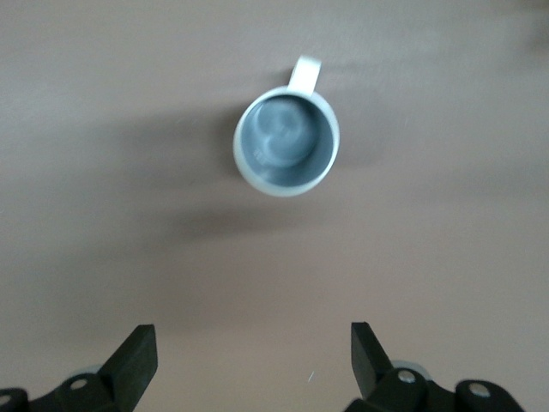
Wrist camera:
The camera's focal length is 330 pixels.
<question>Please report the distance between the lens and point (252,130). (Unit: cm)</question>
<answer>33.1</answer>
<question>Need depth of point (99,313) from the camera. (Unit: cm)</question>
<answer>42.5</answer>
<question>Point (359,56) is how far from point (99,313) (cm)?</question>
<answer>43.4</answer>
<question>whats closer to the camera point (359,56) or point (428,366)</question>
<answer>point (359,56)</answer>
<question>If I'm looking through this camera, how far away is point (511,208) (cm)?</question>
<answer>37.6</answer>
